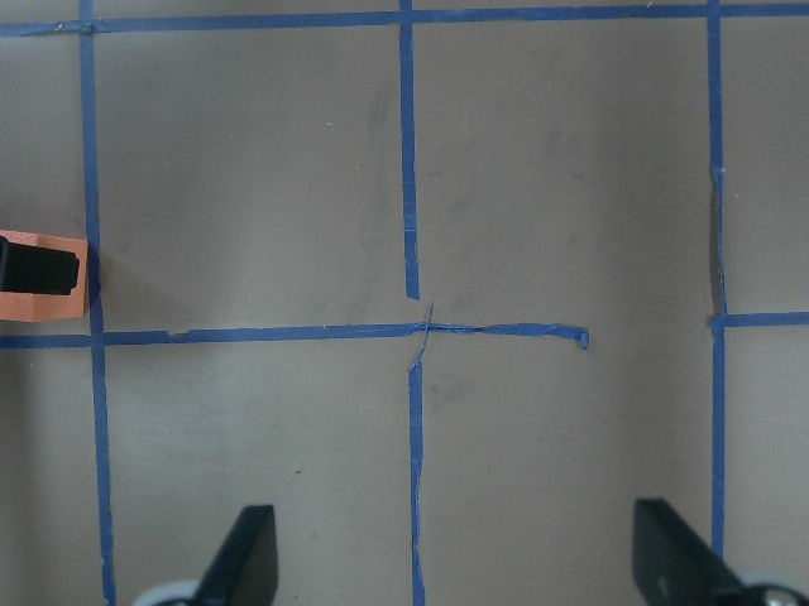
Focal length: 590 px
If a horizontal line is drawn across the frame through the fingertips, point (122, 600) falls below it.
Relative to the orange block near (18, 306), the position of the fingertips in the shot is lower.
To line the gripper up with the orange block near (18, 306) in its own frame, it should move 267 millimeters left and 34 millimeters up.
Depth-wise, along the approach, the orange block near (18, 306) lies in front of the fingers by 222 millimeters.
